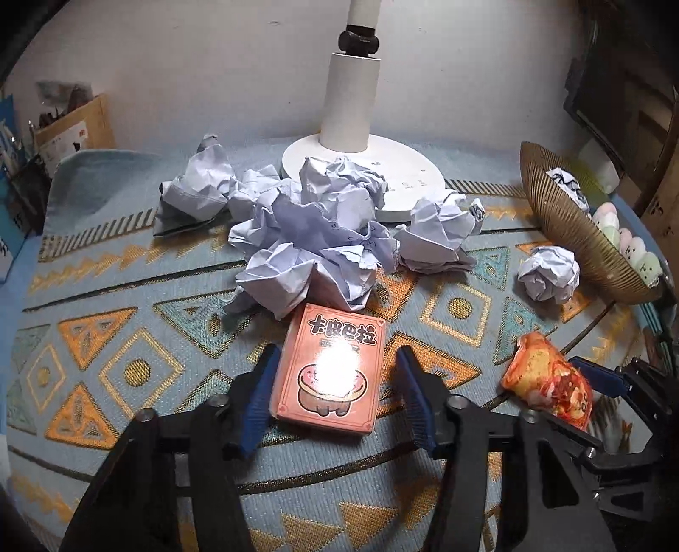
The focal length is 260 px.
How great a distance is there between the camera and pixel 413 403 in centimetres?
9.0

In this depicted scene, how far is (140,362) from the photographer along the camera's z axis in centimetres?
11.2

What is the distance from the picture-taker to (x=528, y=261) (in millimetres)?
158

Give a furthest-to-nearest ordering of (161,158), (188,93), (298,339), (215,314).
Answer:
(161,158) > (188,93) > (215,314) > (298,339)

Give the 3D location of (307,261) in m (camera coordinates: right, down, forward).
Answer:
(-0.012, -0.009, 0.109)

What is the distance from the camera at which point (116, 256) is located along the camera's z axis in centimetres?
15.3

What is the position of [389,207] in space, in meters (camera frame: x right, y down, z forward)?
(0.040, -0.057, 0.187)

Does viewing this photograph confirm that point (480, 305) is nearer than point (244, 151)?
Yes

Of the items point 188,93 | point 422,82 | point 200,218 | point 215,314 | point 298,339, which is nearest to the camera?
point 298,339

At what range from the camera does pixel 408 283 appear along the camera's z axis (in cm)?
16.5

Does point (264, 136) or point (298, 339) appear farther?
point (264, 136)

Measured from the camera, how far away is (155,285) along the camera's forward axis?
143 millimetres

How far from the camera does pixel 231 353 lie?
0.411 feet

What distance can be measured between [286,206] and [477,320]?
13.6 cm

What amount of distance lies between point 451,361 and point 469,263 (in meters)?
0.067

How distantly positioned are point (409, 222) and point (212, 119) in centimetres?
24.5

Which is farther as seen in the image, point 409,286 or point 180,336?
point 409,286

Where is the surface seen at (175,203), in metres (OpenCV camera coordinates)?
(-0.104, -0.052, 0.140)

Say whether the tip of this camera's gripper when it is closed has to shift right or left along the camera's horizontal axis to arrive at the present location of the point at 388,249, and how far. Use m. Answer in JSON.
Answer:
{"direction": "right", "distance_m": 0.027}

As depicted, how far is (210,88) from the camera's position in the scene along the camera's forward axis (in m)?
0.200

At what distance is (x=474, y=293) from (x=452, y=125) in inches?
11.49

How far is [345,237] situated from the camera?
126mm

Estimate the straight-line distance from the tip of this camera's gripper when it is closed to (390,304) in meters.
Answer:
0.046

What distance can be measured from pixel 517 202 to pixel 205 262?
1.152 ft

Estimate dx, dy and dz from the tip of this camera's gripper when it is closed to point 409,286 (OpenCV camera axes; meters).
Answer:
(0.047, -0.032, 0.033)

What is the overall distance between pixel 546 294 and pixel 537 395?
0.084 m

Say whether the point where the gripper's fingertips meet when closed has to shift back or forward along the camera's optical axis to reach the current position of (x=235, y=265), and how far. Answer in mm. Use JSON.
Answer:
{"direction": "forward", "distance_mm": 30}
